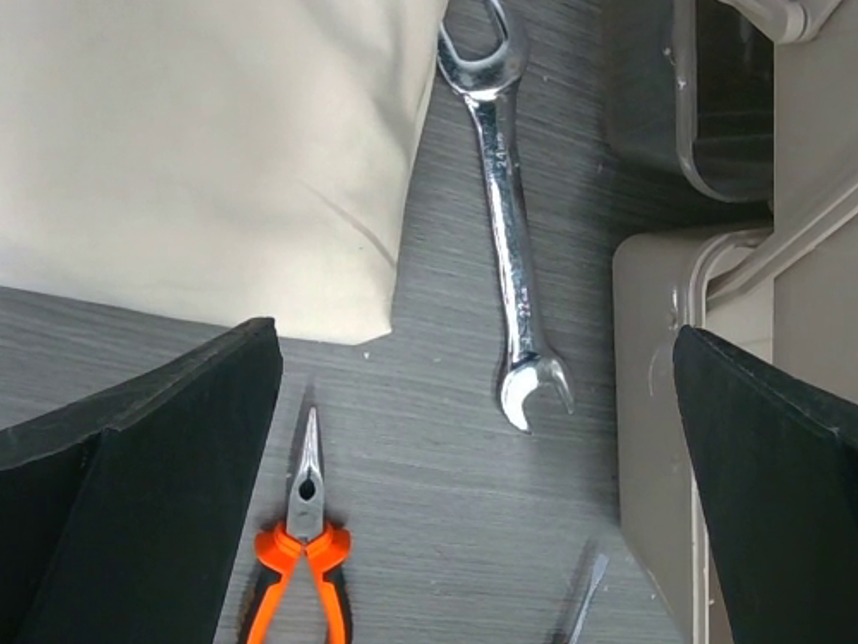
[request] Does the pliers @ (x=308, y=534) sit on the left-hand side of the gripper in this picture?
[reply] Yes
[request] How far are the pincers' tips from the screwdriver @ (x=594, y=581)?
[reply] 312mm
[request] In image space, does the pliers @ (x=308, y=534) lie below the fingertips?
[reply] Yes
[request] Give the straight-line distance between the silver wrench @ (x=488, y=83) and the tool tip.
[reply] 209mm
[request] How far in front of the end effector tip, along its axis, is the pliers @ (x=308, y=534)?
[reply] 23mm
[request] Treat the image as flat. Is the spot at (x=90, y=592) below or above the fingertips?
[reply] Below
